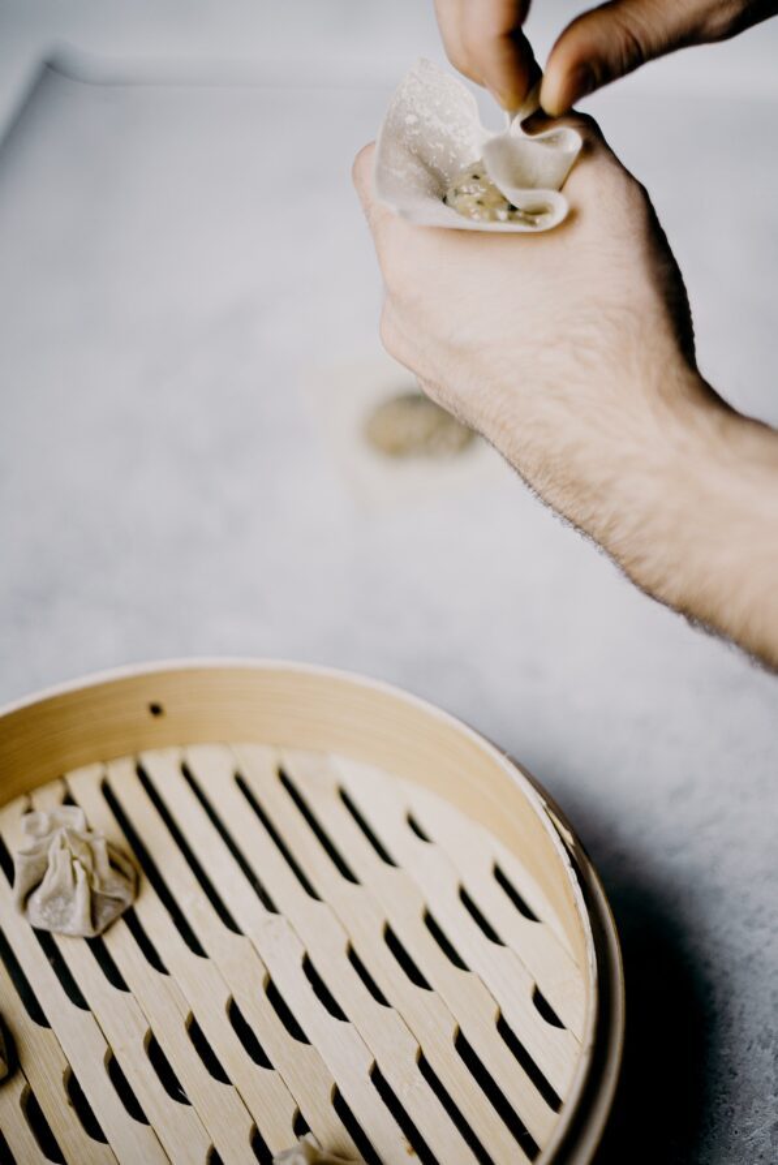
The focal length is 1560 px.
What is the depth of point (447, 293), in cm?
49.6
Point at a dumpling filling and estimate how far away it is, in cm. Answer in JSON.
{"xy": [484, 200], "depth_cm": 49.2}
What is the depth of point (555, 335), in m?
0.481
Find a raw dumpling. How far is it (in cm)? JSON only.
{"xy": [71, 875], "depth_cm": 54.4}
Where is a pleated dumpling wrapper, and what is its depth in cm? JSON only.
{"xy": [458, 143], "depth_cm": 50.3}
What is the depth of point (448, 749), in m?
0.556
